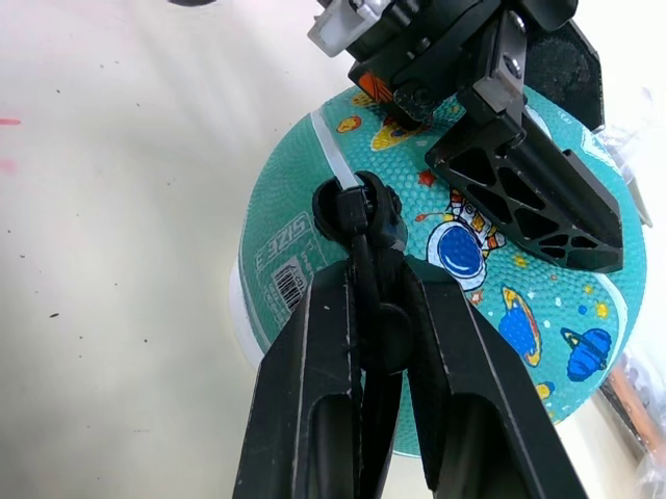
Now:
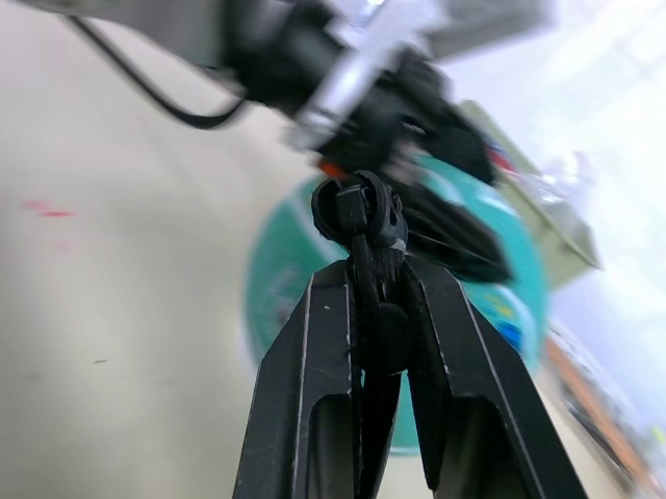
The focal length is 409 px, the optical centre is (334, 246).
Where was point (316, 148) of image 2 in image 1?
[351, 45]
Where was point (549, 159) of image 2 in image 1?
hidden
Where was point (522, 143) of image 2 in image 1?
hidden
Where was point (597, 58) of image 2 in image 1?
out of view
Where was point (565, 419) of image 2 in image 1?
hidden
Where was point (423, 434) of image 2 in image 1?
on the gripper
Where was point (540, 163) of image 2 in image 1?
hidden
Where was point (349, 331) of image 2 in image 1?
on the gripper
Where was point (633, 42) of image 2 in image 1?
out of view
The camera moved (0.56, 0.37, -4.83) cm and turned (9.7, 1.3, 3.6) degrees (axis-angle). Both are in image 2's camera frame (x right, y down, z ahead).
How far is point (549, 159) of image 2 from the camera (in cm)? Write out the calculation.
In image 1: hidden, so can't triangulate
Estimated depth ≈ 71.4 cm
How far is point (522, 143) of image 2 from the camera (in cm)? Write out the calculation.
In image 1: hidden, so can't triangulate
Estimated depth ≈ 73.9 cm
